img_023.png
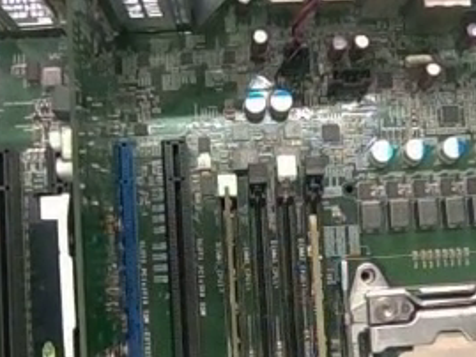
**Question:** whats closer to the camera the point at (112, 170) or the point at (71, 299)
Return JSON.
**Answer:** {"value": "point at (71, 299)"}

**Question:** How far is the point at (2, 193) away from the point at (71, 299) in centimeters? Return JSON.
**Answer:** {"value_cm": 8.5}

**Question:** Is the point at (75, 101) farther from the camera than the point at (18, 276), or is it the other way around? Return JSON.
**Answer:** {"value": "point at (18, 276)"}

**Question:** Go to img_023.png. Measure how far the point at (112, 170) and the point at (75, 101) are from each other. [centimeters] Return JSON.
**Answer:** {"value_cm": 4.7}

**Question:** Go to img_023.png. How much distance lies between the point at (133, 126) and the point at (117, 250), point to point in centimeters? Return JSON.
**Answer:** {"value_cm": 5.3}

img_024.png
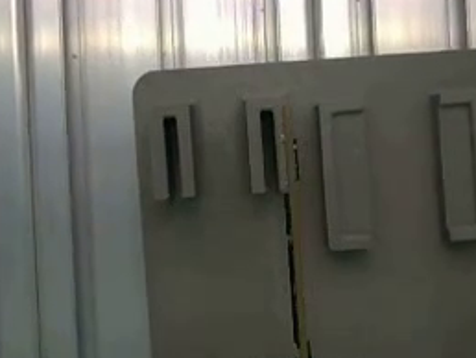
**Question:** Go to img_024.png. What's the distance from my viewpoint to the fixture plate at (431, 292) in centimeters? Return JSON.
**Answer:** {"value_cm": 29.8}

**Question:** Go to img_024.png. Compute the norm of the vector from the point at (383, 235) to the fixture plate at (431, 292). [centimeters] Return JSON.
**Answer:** {"value_cm": 3.1}

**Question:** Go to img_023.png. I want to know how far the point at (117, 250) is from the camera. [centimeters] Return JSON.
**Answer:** {"value_cm": 23.4}

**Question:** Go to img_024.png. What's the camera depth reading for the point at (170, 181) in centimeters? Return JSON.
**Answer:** {"value_cm": 28.1}

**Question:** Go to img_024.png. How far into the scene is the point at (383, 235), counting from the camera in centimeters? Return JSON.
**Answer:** {"value_cm": 29.6}

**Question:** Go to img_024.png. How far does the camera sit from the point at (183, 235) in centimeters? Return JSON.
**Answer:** {"value_cm": 29.8}

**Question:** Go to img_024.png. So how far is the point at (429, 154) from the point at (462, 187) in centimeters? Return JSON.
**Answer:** {"value_cm": 1.9}

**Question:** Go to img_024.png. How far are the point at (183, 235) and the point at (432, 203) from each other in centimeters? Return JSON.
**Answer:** {"value_cm": 10.1}

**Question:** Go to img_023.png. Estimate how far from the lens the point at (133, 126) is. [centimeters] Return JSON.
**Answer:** {"value_cm": 26.4}

